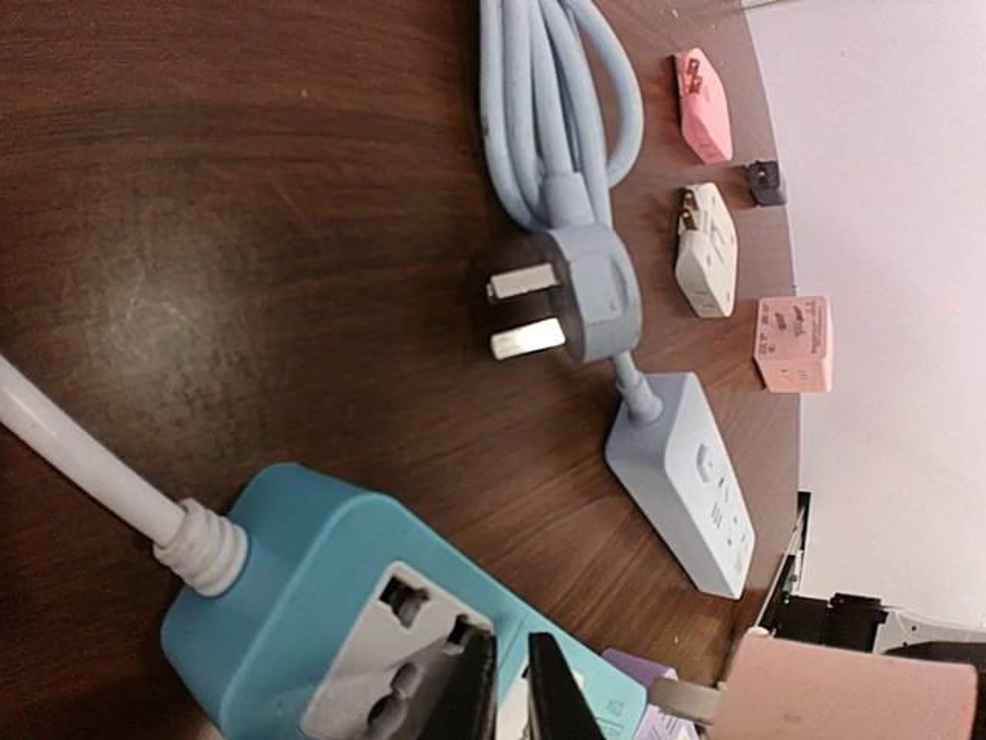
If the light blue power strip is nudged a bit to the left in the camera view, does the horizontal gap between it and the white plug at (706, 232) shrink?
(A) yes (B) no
B
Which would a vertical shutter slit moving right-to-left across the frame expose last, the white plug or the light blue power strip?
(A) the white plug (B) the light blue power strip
B
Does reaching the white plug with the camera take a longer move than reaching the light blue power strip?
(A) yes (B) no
A
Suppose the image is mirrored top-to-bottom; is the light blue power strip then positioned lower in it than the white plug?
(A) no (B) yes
A
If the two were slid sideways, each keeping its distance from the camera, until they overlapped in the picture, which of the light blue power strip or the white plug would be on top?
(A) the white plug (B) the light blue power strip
B
